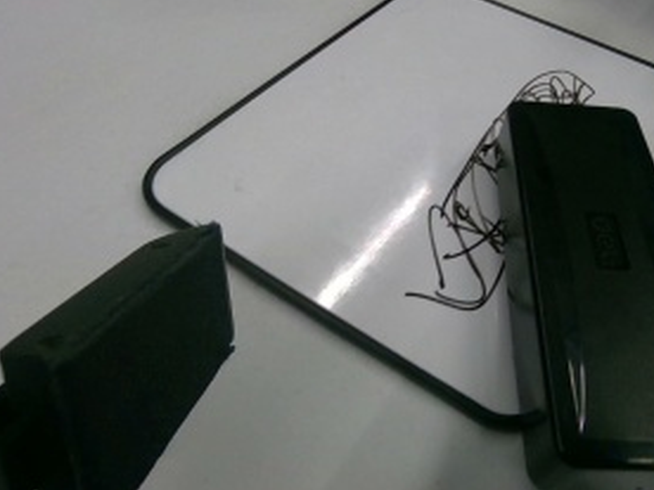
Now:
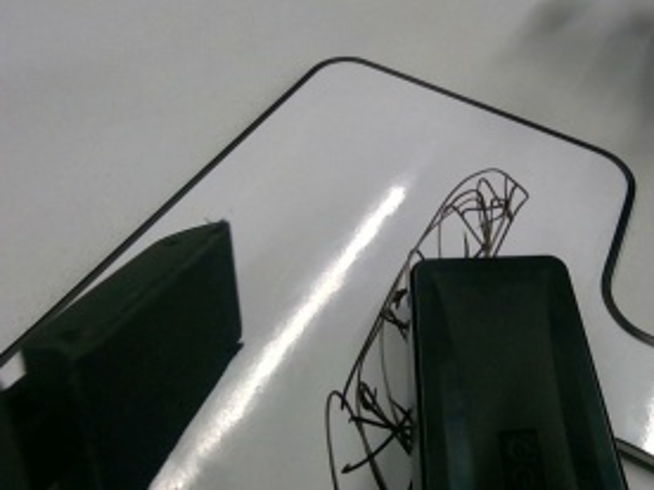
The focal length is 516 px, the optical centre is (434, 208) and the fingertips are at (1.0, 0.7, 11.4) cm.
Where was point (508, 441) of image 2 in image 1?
[591, 219]
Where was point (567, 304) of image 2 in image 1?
[638, 140]
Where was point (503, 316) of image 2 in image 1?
[585, 141]
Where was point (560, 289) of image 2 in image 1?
[631, 129]
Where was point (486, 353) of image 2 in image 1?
[573, 162]
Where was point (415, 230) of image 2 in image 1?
[498, 106]
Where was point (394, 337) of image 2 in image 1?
[483, 175]
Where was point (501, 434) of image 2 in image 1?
[586, 214]
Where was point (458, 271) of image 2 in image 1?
[549, 110]
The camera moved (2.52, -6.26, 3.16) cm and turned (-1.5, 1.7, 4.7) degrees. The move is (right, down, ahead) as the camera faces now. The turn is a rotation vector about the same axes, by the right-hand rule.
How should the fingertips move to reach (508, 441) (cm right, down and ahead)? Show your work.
In image 1: (591, 219)
Lens distortion: small
With the camera's turn undone = (591, 219) rotated by (1.5, -1.7, -4.7) degrees = (574, 193)
Disparity in y = 193 - 441 = -248 px
Pixels from centre = 193 - 208 = -15 px
Depth = (focal length × move down - pixels from centre × move ahead) / disparity = (516 × (-6.26) - (-15) × 3.16) / (-248) = (-3230.16 - (-47.4)) / (-248) = -3182.76 / (-248) = 12.8 cm
Right of the camera = (x - centre x) × depth / focal length = (508 - 434) × 12.8 / 516 = 1.8 cm
Down from the camera = (y - centre y) × depth / focal length = (441 - 208) × 12.8 / 516 = 5.8 cm
Offset = (right, down, depth) - fingertips = (1.8, 5.8, 12.8) - (1.0, 0.7, 11.4) = (0.8, 5.1, 1.4) cm
Is that point where the fingertips would close? no
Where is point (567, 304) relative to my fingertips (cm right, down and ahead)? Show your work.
In image 1: (638, 140)
Lens distortion: small
With the camera's turn undone = (638, 140) rotated by (1.5, -1.7, -4.7) degrees = (615, 111)
Disparity in y = 111 - 304 = -193 px
Pixels from centre = 111 - 208 = -97 px
Depth = (focal length × move down - pixels from centre × move ahead) / disparity = (516 × (-6.26) - (-97) × 3.16) / (-193) = (-3230.16 - (-306.52)) / (-193) = -2923.64 / (-193) = 15.1 cm
Right of the camera = (x - centre x) × depth / focal length = (567 - 434) × 15.1 / 516 = 3.9 cm
Down from the camera = (y - centre y) × depth / focal length = (304 - 208) × 15.1 / 516 = 2.8 cm
Offset = (right, down, depth) - fingertips = (3.9, 2.8, 15.1) - (1.0, 0.7, 11.4) = (2.9, 2.1, 3.7) cm
Is that point where the fingertips would close? no
